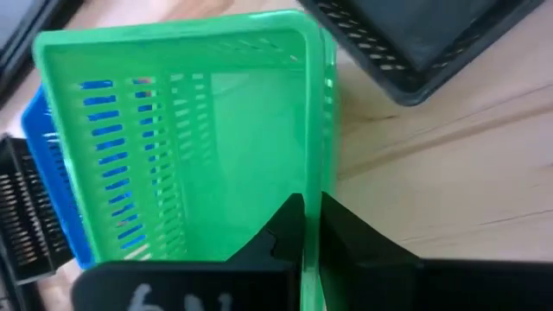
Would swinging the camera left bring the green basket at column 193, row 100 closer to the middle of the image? yes
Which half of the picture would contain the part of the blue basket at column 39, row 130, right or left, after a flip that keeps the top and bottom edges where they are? right
